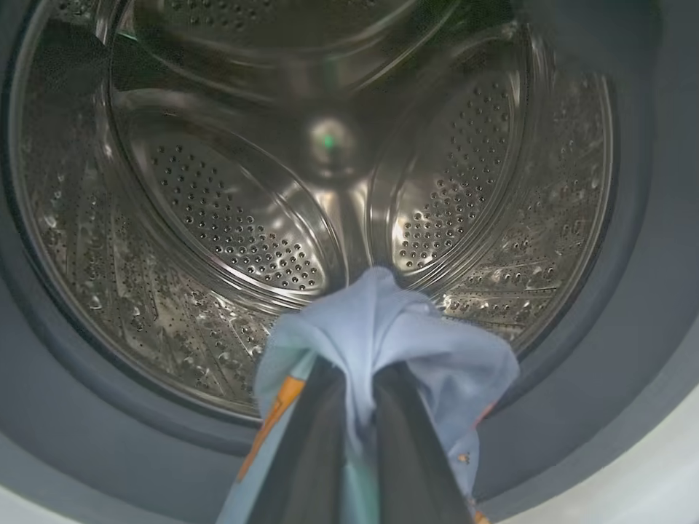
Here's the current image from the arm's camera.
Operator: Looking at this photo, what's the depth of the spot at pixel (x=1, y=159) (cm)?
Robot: 14.8 cm
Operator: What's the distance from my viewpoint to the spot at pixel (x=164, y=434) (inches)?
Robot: 8.3 in
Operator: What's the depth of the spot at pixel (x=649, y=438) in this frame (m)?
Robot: 0.155 m
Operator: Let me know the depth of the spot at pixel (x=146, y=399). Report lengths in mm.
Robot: 218 mm
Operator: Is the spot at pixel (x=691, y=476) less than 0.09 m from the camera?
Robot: nope
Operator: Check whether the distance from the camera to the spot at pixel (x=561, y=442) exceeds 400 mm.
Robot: nope
